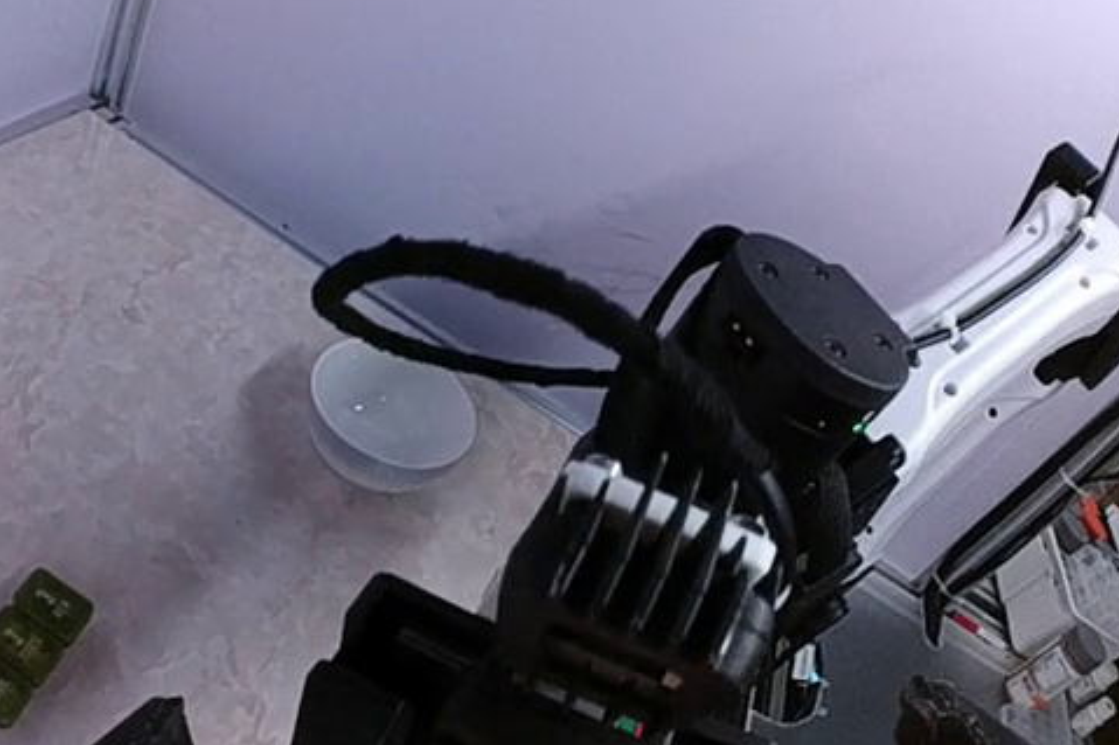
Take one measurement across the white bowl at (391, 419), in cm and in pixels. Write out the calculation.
Real size ≈ 10.9 cm
Opposite edges: (310, 396), (465, 450)
Size in pixels = √((465 - 310)² + (450 - 396)²) = 164 px
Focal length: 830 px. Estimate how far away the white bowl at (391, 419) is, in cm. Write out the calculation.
Distance from the camera = focal length × real size / size in pixels = 830 × 10.9 / 164 = 55.2 cm
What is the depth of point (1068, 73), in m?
0.529
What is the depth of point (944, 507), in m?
0.735
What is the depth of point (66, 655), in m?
0.375
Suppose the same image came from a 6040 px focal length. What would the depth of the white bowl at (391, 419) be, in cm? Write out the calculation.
Distance from the camera = focal length × real size / size in pixels = 6040 × 10.9 / 164 = 401.4 cm
